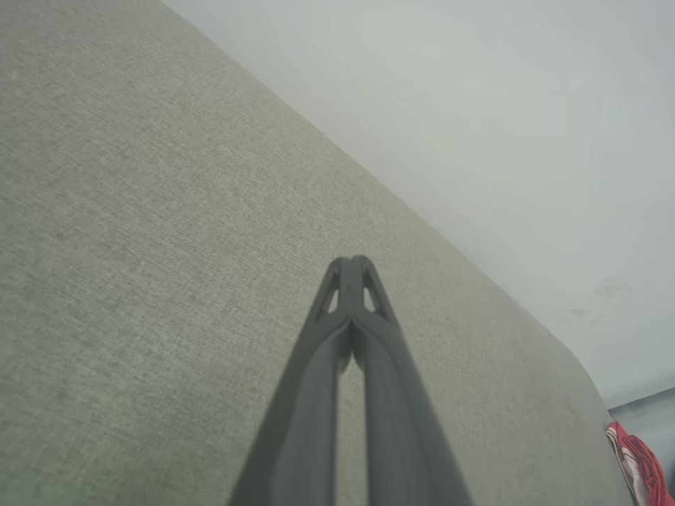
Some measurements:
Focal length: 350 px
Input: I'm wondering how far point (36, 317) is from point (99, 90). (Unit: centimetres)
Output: That's roughly 15.8 cm.
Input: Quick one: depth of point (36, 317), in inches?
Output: About 5.9 in.
